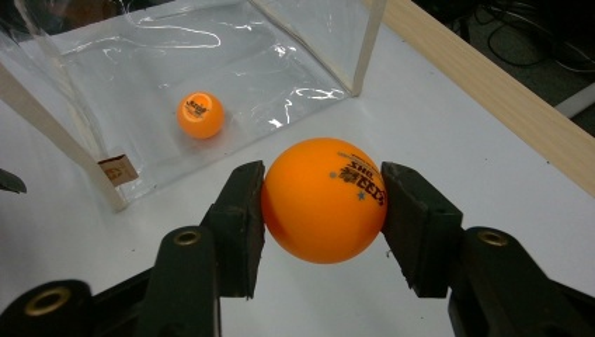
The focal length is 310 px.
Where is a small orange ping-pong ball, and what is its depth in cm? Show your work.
Position in the image: (201, 115)
Edges: (184, 98), (217, 131)
Size in the image = sqrt((217 - 184)^2 + (131 - 98)^2) = 47 px
Actual size: about 3.7 cm
Distance = focal length * actual size / size in the image = 310 * 3.7 / 47 = 24.4 cm
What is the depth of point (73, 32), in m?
0.34
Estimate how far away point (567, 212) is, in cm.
26.0
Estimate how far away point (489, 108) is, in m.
0.34
